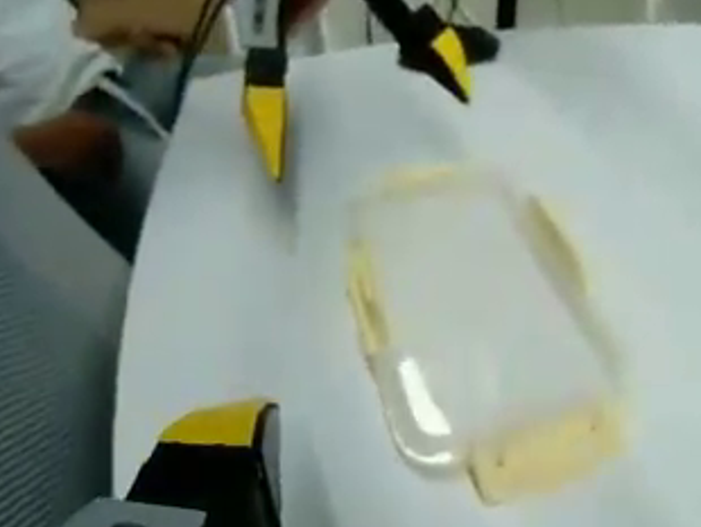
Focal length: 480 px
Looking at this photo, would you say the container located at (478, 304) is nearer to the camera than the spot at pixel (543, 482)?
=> Nope.
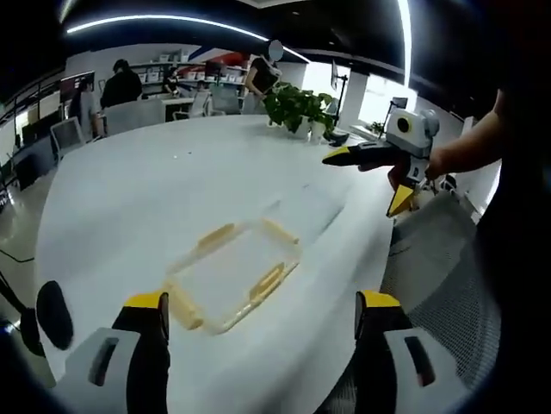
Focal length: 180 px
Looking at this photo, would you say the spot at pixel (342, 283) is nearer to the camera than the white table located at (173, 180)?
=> Yep.
